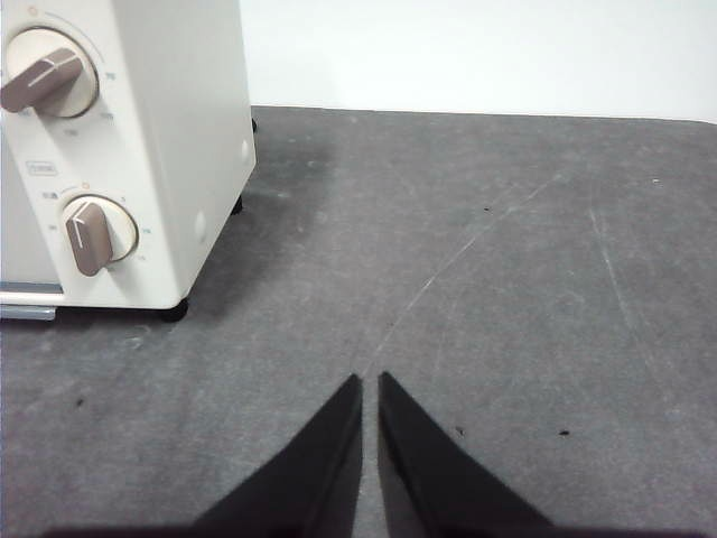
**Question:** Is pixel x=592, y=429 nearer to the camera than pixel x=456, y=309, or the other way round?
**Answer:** pixel x=592, y=429

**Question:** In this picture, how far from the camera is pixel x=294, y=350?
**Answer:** Approximately 0.297m.

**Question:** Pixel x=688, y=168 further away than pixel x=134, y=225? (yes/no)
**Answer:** yes

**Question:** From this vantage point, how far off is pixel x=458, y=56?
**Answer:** Approximately 0.642m.

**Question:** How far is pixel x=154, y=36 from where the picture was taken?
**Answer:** The camera is 0.233m from pixel x=154, y=36.

